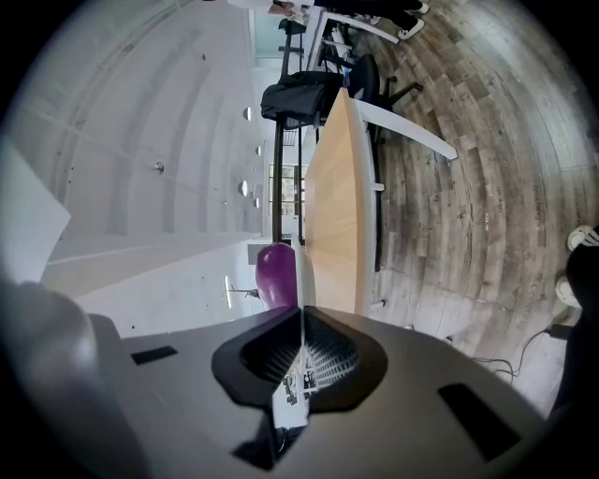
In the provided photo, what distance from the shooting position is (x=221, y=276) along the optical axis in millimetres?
5490

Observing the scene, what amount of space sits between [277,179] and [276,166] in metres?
0.126

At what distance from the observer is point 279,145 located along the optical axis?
3.851 ft

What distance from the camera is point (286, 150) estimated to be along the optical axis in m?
8.406

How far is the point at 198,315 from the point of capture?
11.949ft

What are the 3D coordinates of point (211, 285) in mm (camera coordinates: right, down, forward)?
(-3437, 1887, 4818)

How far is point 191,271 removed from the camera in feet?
11.786

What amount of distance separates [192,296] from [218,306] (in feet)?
6.488

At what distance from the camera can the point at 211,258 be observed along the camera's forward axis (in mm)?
4984

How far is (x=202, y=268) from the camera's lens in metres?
4.258

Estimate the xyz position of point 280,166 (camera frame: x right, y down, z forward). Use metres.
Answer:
(-0.183, -0.643, 1.191)

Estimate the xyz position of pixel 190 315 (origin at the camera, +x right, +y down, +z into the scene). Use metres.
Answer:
(-3.234, 2.310, 3.221)

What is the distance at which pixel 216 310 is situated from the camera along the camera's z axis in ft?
16.182

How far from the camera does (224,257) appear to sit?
5693mm
